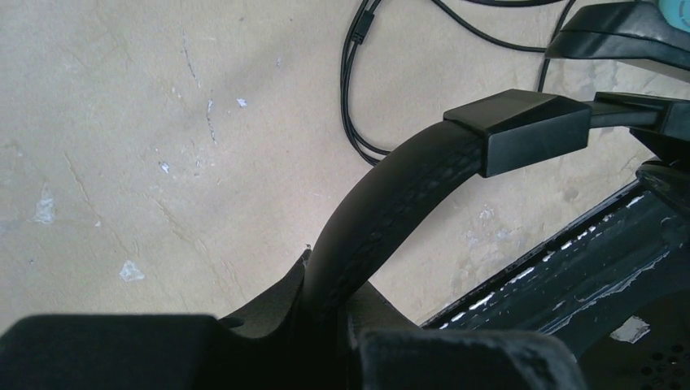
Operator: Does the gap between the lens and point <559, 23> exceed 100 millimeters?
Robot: yes
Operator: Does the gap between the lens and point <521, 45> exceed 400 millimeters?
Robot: no
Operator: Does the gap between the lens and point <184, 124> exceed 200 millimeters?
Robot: yes
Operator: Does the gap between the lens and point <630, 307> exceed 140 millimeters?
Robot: yes
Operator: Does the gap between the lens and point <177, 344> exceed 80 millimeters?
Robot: no
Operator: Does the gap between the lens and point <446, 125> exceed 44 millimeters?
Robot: yes
